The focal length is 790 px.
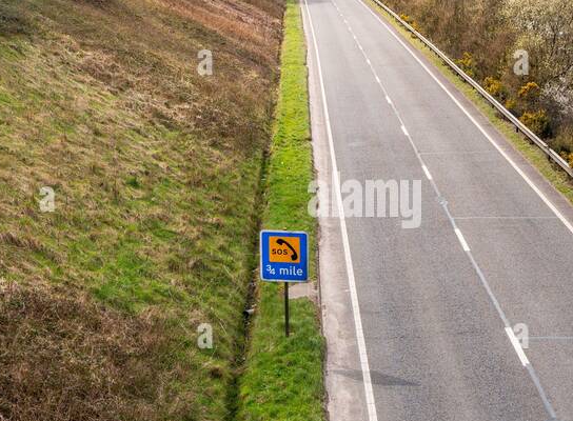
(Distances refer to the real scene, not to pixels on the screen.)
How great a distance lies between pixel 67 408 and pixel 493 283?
35.2 feet

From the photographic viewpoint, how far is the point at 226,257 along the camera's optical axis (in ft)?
66.6

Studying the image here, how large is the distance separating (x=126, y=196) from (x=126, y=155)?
9.47 feet

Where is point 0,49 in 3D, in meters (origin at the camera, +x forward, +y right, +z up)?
(27.78, -9.49, 5.35)

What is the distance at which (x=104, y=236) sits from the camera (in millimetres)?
19028

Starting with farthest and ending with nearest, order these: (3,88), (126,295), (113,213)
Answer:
(3,88), (113,213), (126,295)

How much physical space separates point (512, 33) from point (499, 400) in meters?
28.6

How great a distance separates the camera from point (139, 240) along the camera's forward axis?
19.5 metres

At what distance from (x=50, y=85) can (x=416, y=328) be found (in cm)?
1585

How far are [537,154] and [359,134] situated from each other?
7234mm

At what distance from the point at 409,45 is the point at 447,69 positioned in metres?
9.66

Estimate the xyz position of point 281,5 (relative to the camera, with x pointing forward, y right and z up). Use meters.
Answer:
(72.78, -0.25, 18.53)

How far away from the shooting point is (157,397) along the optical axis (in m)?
14.0

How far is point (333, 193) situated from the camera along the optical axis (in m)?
25.6

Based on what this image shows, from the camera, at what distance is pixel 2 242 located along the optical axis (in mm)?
16572

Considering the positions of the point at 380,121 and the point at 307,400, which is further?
the point at 380,121

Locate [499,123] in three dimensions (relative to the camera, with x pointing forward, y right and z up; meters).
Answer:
(34.05, 9.41, 3.82)

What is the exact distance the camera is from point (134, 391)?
553 inches

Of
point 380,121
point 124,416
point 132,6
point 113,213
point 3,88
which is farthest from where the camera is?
point 132,6

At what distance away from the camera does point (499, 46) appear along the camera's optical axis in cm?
3991

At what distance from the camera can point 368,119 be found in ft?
114

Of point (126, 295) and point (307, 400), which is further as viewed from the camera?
point (126, 295)

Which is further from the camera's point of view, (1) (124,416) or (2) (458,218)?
(2) (458,218)
